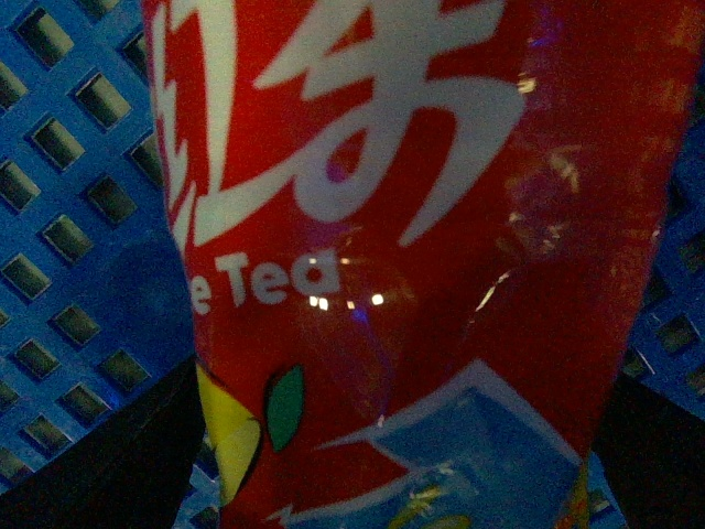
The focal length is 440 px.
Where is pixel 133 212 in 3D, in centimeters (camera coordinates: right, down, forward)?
(-4.6, -1.2, 9.1)

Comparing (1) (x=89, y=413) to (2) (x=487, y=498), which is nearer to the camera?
(2) (x=487, y=498)

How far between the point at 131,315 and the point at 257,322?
0.168 feet

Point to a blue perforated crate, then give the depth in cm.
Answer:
(77, 198), 9.0 cm

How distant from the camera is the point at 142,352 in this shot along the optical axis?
0.326ft

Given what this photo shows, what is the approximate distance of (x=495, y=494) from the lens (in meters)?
0.064

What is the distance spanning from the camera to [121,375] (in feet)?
0.334

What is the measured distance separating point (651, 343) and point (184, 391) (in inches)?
4.14

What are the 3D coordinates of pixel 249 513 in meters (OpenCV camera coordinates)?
(-0.015, 0.036, 0.064)

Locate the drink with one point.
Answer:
(419, 222)

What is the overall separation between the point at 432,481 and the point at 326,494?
0.050 ft

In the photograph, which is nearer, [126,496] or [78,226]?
[126,496]

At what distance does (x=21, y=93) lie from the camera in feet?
0.278

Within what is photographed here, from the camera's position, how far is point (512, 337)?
60mm

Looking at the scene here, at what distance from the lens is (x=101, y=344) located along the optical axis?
0.099 m

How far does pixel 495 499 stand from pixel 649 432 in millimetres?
31

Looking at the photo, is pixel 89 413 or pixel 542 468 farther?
pixel 89 413

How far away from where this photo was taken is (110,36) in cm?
8.2

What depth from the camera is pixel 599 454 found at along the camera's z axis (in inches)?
3.35
